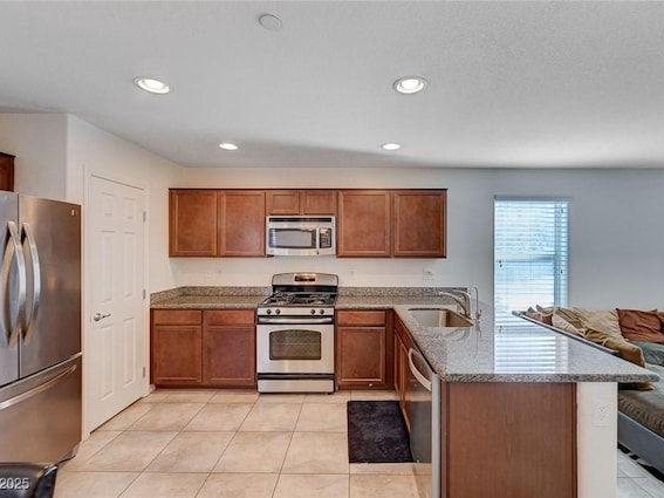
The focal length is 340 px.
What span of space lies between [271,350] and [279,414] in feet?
2.06

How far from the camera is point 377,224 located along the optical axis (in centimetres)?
384

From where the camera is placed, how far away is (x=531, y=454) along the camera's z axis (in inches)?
58.4

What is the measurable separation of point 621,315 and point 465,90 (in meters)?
3.39

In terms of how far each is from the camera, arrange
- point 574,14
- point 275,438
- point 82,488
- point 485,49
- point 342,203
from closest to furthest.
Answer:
point 574,14, point 485,49, point 82,488, point 275,438, point 342,203

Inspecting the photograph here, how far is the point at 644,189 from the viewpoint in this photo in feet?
13.4

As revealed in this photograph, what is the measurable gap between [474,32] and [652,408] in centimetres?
245

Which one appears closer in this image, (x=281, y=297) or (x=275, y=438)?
(x=275, y=438)

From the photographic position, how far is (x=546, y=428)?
4.87ft

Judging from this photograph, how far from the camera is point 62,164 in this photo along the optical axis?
2.51 metres

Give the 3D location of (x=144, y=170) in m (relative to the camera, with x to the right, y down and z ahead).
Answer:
(-1.86, -0.78, 3.44)

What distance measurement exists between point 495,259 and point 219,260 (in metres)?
3.37

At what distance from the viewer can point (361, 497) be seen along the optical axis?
2019 millimetres

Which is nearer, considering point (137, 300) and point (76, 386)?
point (76, 386)

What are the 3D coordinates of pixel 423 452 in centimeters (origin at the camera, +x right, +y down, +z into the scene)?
(50, 111, 185)

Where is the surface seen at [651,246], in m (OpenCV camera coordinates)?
(3.90, -0.03, 4.08)

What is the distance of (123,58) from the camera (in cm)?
178

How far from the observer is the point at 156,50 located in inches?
67.0

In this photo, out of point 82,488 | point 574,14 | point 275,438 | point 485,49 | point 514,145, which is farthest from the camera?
point 514,145

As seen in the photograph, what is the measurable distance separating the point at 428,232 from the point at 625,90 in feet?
6.72

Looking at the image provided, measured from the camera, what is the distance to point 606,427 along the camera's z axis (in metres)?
1.46

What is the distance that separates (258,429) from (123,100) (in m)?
2.63
